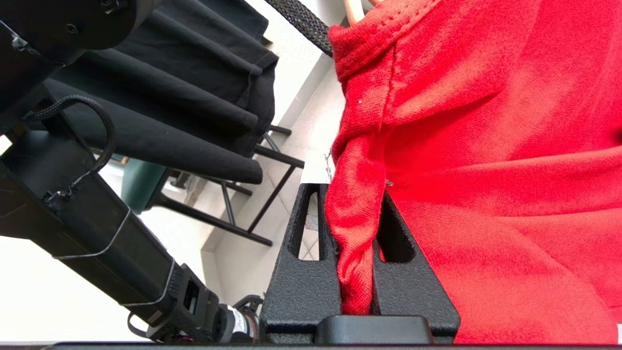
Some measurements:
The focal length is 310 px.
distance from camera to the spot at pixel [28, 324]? Estimated at 102.2 cm.
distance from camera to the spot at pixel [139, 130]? Estimated at 45.1 cm.
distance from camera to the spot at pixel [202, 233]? Estimated at 174.3 cm.
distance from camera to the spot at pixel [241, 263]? Estimated at 155.9 cm.
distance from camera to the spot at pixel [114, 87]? Estimated at 46.1 cm.
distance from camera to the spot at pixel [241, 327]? Estimated at 51.1 cm.
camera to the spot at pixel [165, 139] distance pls About 47.4 cm.
